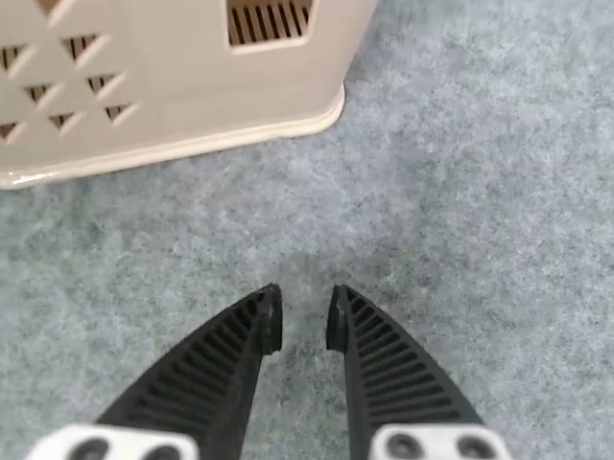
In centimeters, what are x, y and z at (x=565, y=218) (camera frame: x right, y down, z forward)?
(10.4, -0.5, 18.1)

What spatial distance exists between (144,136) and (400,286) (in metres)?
0.105

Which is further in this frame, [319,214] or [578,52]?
[578,52]

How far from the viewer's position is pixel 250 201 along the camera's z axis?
0.530ft

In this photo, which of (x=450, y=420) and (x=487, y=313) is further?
(x=487, y=313)

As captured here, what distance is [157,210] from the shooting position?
0.156 metres

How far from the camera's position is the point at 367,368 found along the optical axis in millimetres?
96

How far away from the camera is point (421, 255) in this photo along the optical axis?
167 mm

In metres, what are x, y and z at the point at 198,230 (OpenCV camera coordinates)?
(-0.043, 0.000, 0.156)

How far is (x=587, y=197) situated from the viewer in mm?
185

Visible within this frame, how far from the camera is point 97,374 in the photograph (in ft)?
0.459

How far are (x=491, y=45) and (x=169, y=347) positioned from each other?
7.34 inches

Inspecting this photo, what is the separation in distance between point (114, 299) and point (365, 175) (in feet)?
0.332

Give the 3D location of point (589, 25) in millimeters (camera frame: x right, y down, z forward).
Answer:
(134, -100, 211)

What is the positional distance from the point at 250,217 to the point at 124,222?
0.145ft

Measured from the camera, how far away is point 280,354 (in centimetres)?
15.0

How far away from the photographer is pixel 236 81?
0.425ft

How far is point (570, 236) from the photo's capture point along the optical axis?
179mm

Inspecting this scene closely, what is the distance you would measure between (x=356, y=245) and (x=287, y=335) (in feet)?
0.137

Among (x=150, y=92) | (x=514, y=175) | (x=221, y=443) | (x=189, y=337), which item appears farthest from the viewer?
(x=514, y=175)

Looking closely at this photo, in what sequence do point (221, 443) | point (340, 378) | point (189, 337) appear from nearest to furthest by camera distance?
point (221, 443) < point (189, 337) < point (340, 378)

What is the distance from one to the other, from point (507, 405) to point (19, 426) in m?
0.163
